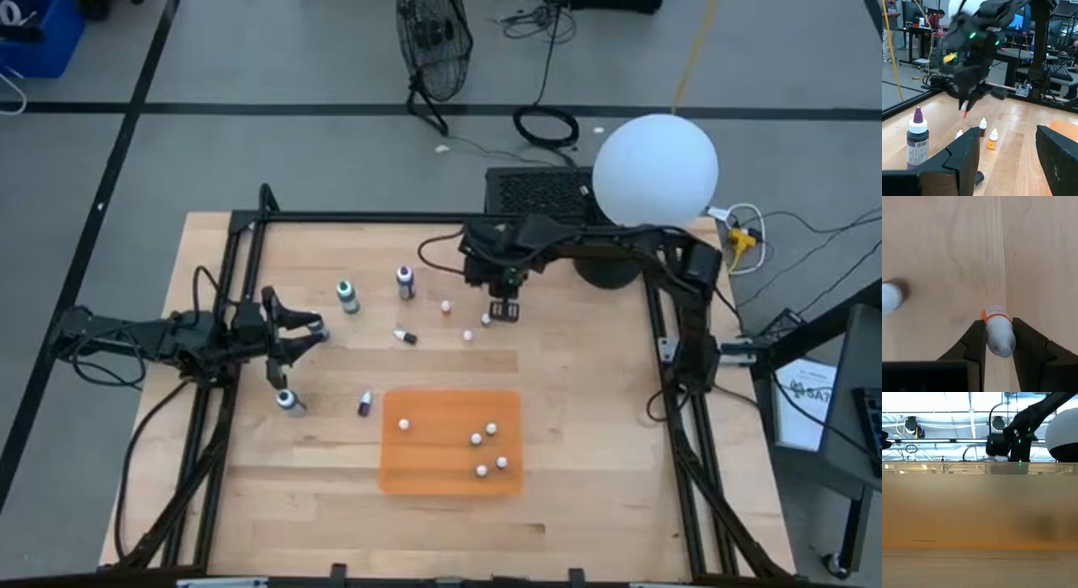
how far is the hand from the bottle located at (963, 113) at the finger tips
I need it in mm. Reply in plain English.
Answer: I estimate 382 mm.
